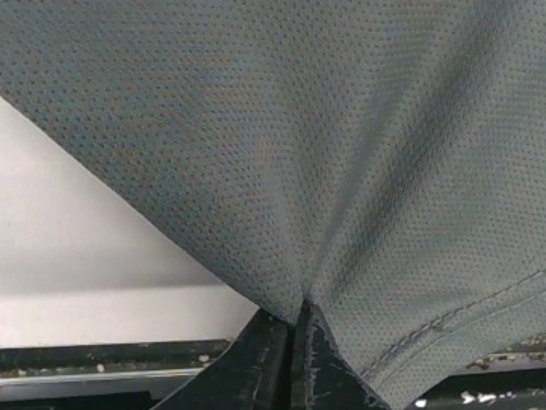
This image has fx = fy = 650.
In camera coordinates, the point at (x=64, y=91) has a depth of twelve centimetres.
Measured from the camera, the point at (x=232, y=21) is twelve centimetres away.
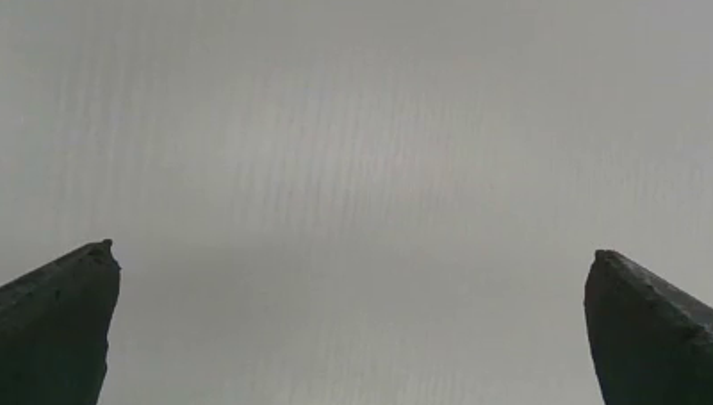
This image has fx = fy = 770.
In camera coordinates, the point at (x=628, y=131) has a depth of thirty-two centimetres.
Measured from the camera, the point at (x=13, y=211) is twenty-five centimetres away.
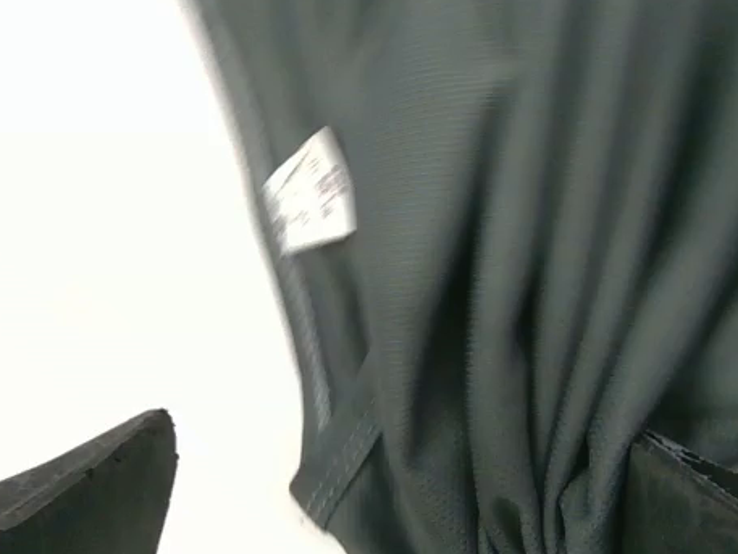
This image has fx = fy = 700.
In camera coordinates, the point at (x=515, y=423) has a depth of thirteen centimetres.
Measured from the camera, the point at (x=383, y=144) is fourteen centimetres away.
